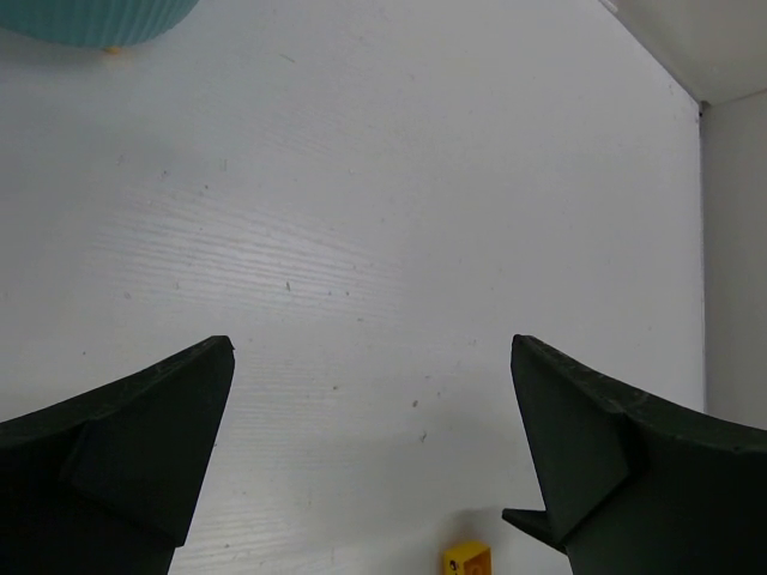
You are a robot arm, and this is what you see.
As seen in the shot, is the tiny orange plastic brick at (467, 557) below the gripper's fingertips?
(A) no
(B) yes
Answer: (B) yes
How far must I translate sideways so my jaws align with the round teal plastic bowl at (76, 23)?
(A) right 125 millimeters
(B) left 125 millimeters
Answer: (B) left 125 millimeters
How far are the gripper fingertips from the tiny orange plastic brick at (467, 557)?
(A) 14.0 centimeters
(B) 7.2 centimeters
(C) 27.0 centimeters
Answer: (C) 27.0 centimeters
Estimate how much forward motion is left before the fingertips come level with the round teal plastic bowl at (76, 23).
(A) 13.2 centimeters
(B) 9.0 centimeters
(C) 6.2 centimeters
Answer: (A) 13.2 centimeters
